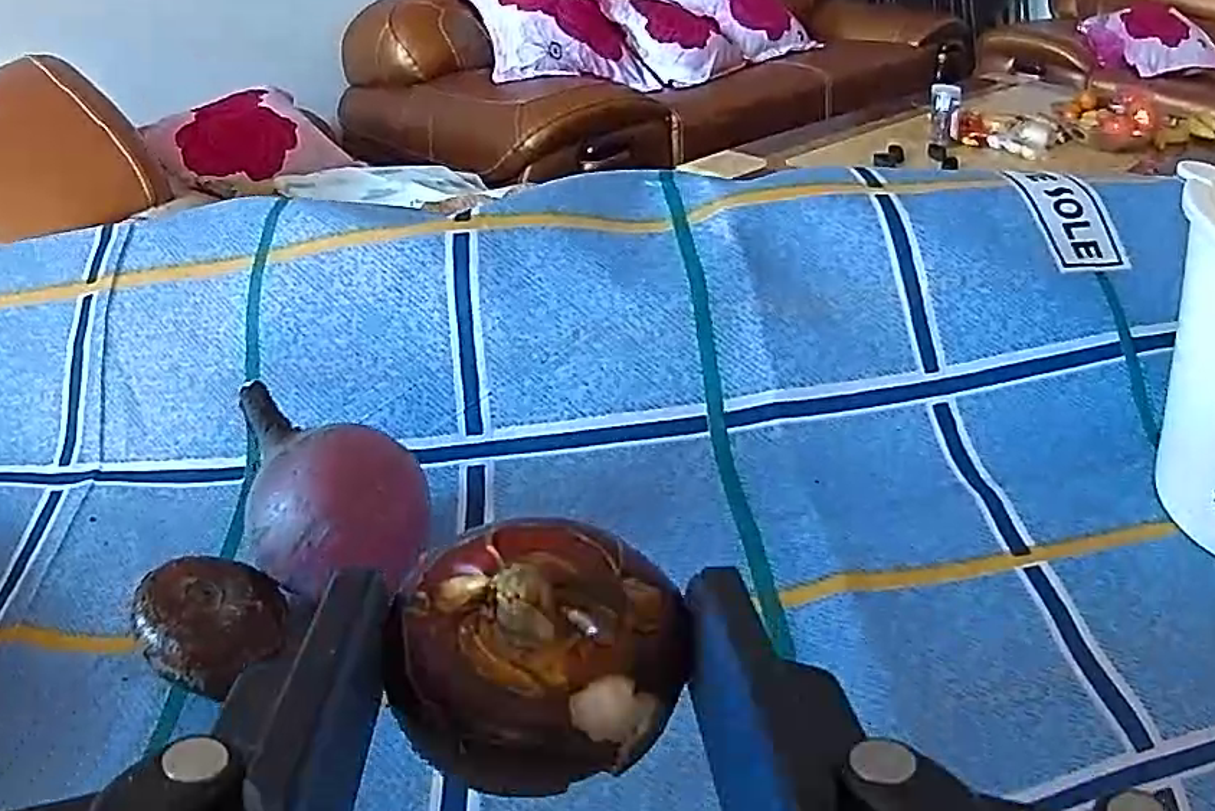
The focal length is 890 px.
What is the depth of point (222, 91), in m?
2.394
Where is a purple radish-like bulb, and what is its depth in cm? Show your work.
Position in the image: (340, 499)
Edges: (251, 490), (427, 486)
Apparent span = √((427 − 251)² + (490 − 486)²) = 176 px
Actual span ≈ 4.6 cm
Distance from the camera = focal length × actual span / apparent span = 890 × 4.6 / 176 = 23.3 cm
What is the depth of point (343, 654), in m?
0.098
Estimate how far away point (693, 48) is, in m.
2.431
